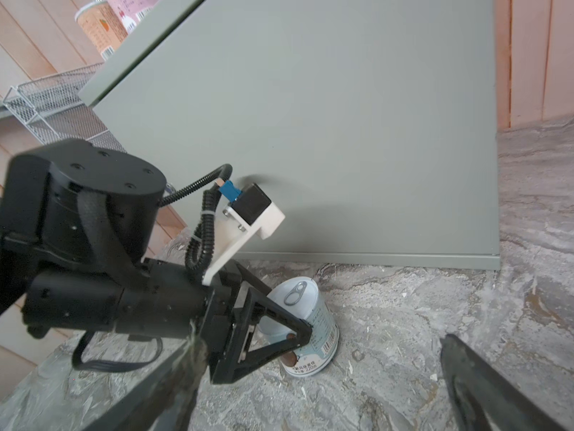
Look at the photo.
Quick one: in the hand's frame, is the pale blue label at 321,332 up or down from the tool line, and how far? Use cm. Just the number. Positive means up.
-13.2

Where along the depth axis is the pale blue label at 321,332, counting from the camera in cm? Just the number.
25.2

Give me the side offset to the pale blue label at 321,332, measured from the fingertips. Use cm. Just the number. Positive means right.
+0.3

